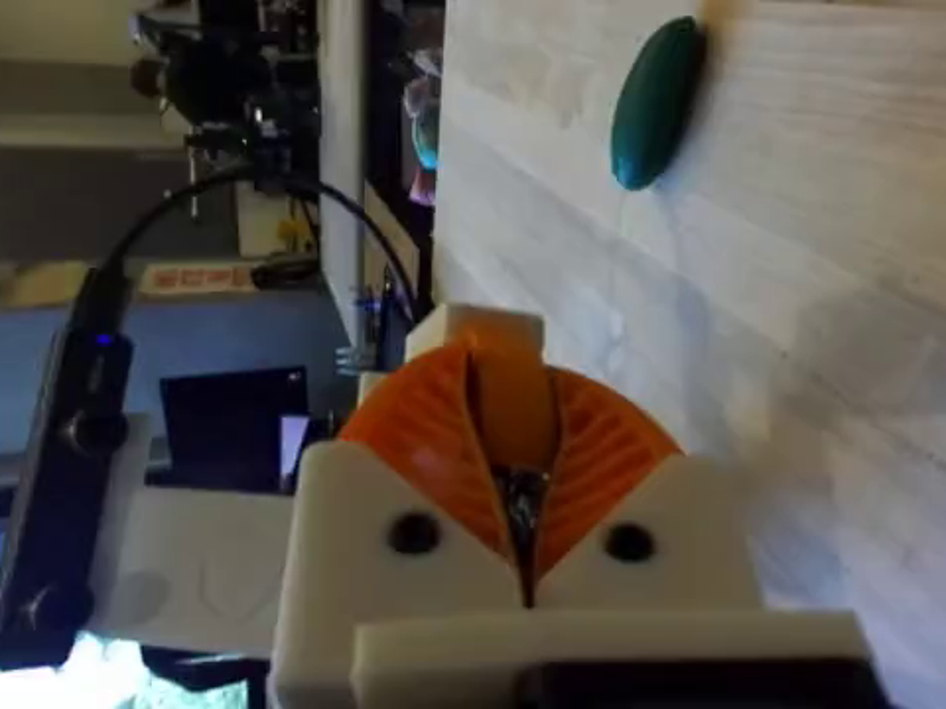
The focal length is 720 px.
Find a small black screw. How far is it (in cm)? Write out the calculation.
Pixel: (416, 530)
Endpoints: (389, 533), (440, 533)
Apparent span = 440 - 389 = 51 px
Physical span: about 1.0 cm
Depth = focal length * physical span / apparent span = 720 * 1.0 / 51 = 14.1 cm
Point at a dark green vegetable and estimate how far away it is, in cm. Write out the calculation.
Pixel: (657, 95)
Endpoints: (622, 90), (689, 113)
Apparent span = sqrt((689 - 622)^2 + (113 - 90)^2) = 71 px
Physical span: about 3.6 cm
Depth = focal length * physical span / apparent span = 720 * 3.6 / 71 = 36.5 cm
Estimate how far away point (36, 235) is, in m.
3.546
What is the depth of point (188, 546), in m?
0.275
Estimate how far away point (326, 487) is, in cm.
15.3
